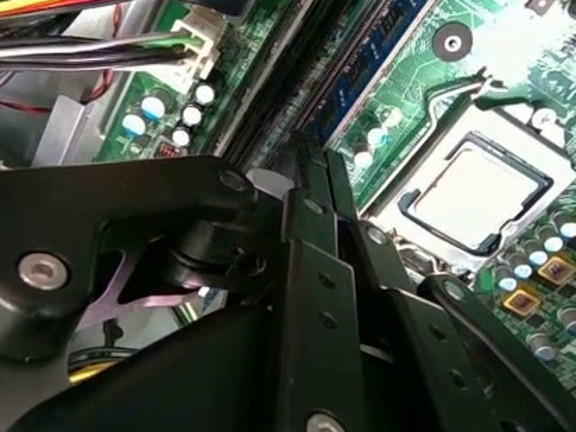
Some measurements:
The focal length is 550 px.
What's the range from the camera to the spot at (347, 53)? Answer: About 0.168 metres from the camera.
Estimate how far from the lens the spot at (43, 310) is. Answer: 0.069 metres, roughly.
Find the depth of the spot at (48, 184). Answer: Depth: 0.088 metres.
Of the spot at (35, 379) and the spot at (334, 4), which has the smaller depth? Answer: The spot at (35, 379) is nearer.
